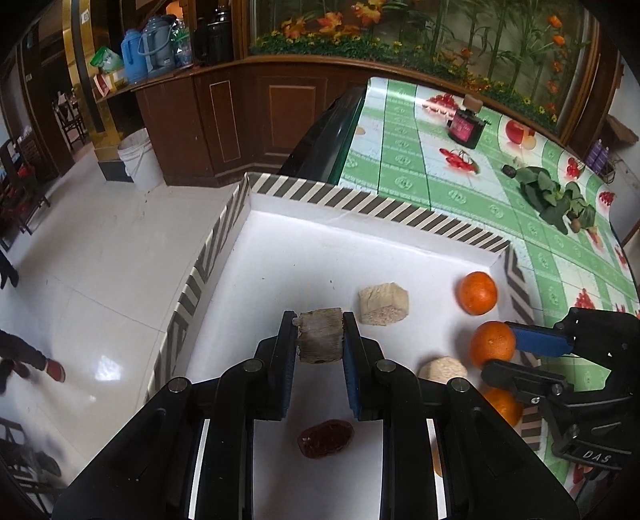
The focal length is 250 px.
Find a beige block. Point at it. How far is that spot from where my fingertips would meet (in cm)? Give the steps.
Where the fingertips would meet: at (316, 325), depth ≈ 13.1 cm
Beige block: at (383, 304), depth ≈ 13.1 cm
Ahead = object depth − fingertip depth = 13.1 − 13.1 = 0.0 cm
Right of the fingertips ≈ 3.7 cm
Down from the fingertips ≈ -1.1 cm
Total distance = √(ahead² + right² + down²) = √(0.0² + 3.7² + (-1.1)²) = 3.9 cm
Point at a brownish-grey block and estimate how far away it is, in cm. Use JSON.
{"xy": [321, 337], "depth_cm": 10.7}
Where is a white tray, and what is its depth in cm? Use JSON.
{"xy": [304, 256], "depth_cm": 17.0}
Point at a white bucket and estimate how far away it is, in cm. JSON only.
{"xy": [140, 160], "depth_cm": 116.0}
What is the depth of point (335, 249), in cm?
17.6
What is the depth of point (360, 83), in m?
0.877
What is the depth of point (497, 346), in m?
0.112
